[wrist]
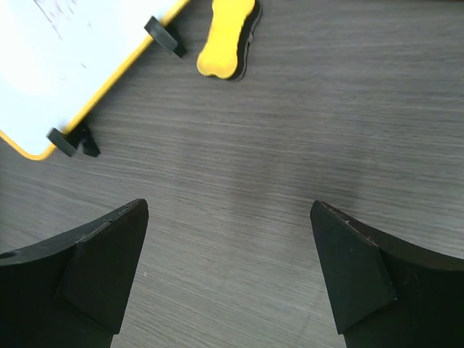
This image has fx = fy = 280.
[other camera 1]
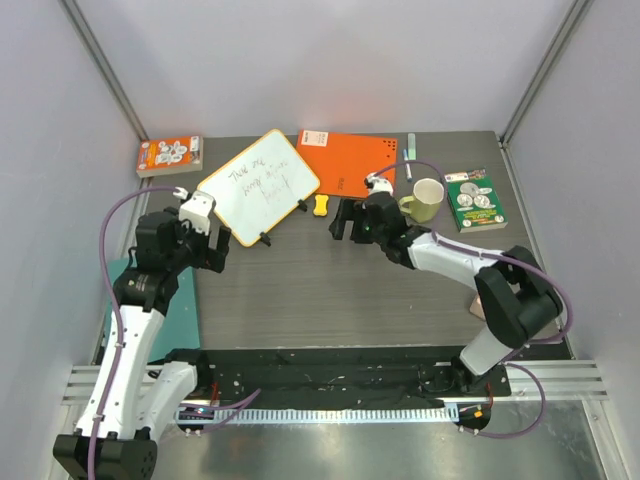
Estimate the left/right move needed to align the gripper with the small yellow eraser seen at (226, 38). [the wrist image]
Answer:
0.003 m to the left
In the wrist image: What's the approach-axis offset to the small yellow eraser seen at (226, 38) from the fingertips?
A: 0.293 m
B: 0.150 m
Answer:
B
